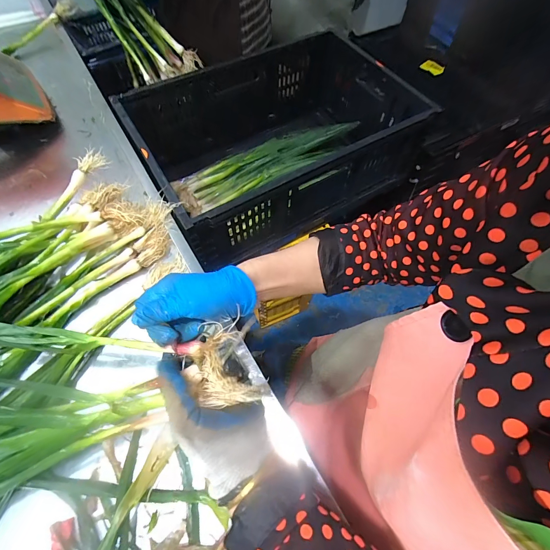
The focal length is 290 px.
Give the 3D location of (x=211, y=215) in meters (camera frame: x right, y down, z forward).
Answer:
(-0.107, -0.100, 0.495)

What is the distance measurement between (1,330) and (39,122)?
0.45 meters

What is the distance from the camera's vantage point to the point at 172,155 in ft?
2.56

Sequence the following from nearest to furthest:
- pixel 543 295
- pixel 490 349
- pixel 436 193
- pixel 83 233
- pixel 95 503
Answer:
pixel 543 295
pixel 490 349
pixel 436 193
pixel 95 503
pixel 83 233

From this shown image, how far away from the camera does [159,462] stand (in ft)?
1.16

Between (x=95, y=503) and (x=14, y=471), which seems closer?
(x=14, y=471)

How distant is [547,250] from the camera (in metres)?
0.18

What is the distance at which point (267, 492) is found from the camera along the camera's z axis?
24.7 centimetres

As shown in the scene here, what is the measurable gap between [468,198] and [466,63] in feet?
3.48

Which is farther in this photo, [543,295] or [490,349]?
[490,349]

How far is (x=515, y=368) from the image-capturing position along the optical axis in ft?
0.50

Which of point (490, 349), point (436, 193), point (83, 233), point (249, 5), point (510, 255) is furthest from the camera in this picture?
point (249, 5)

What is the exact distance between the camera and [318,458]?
449 mm

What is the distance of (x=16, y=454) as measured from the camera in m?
0.30

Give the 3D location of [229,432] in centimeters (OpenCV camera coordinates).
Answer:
(-4.2, 14.7, 27.4)

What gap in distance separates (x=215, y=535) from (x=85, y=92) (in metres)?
0.85

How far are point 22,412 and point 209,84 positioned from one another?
0.73 meters

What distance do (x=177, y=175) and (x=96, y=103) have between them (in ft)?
0.76

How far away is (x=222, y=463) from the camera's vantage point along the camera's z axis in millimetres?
261

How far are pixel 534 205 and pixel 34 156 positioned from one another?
79.7cm

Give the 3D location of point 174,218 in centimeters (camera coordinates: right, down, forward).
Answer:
(-17.1, -9.6, 49.7)

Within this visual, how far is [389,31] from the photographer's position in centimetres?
110.5

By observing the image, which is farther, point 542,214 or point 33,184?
point 33,184
